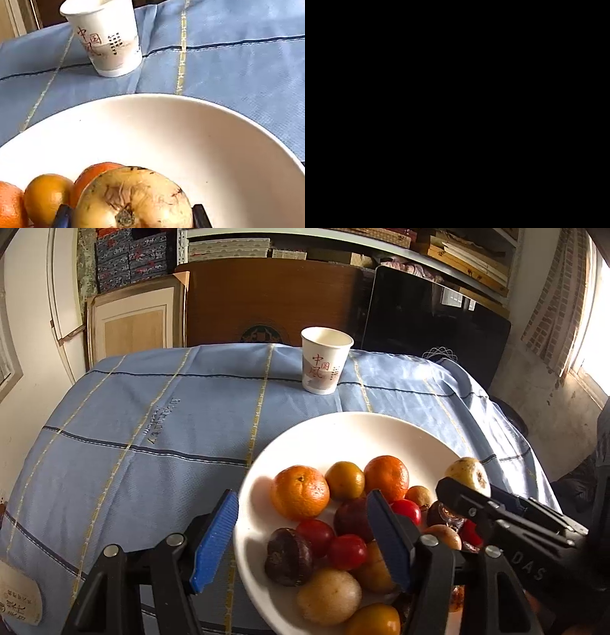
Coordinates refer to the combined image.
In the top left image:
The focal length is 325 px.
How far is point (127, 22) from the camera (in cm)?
30.7
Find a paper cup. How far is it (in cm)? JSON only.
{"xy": [103, 29], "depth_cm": 29.9}
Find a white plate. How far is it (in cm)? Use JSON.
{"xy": [263, 173], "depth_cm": 18.1}
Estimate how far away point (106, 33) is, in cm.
30.2
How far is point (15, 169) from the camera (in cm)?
24.4
